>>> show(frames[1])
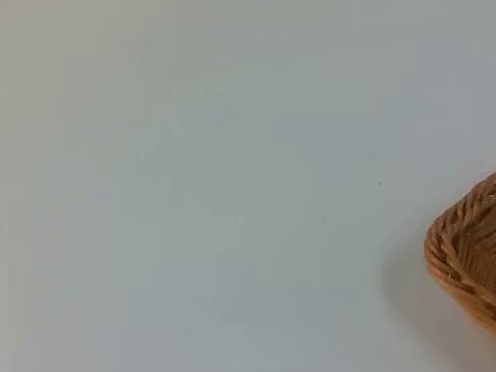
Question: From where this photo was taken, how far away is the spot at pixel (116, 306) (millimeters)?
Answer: Approximately 496 millimeters.

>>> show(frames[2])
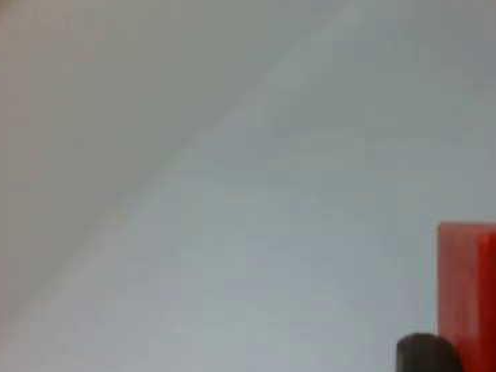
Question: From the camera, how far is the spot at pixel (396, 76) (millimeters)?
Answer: Approximately 344 millimeters.

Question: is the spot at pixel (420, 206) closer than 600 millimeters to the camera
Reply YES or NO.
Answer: YES.

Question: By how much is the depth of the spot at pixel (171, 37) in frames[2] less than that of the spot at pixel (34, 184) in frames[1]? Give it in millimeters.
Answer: 229 millimeters.

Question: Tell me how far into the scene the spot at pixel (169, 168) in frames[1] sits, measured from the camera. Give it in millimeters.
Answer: Approximately 579 millimeters.

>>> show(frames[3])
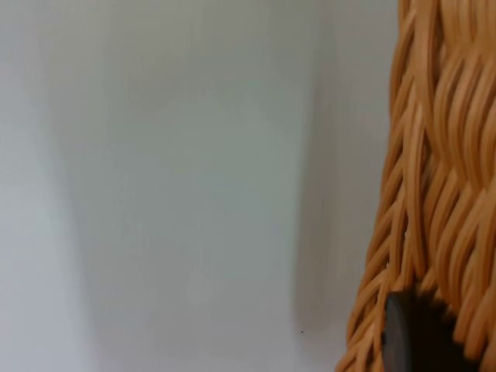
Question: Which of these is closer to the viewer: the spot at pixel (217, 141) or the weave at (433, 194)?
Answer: The weave at (433, 194).

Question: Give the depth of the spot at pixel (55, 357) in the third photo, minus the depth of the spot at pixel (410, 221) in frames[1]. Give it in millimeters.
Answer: -307 millimeters.

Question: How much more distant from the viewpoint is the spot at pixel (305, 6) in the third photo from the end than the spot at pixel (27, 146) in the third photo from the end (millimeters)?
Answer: Approximately 95 millimeters.

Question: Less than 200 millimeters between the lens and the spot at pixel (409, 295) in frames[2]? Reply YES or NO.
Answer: NO.

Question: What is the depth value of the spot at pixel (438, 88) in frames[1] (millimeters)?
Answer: Approximately 614 millimeters.

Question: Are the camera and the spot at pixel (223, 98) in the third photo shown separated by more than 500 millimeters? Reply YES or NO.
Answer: NO.

